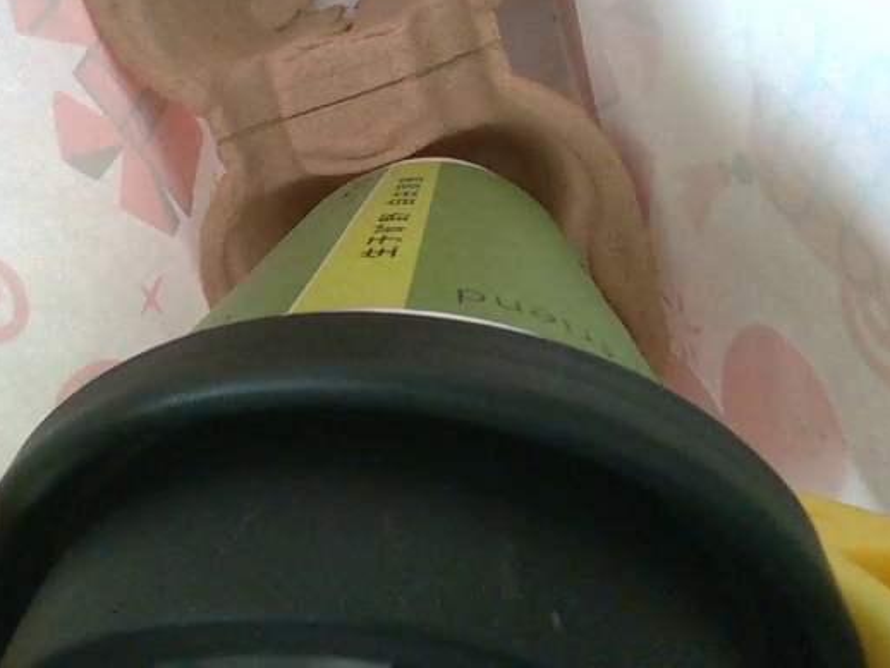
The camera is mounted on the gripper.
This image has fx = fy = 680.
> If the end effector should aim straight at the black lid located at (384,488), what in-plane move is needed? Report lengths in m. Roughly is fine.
Right 0.00 metres; up 0.03 metres.
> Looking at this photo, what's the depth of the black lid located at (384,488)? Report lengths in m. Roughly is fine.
Approximately 0.06 metres.
